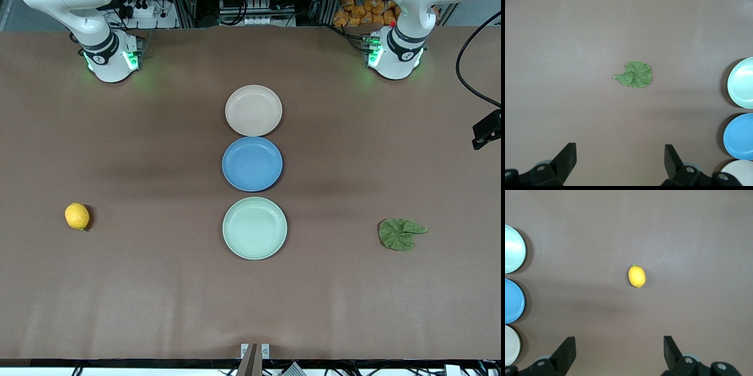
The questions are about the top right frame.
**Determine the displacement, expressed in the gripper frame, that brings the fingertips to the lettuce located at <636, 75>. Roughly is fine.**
right by 1 inch, up by 4 inches, forward by 17 inches

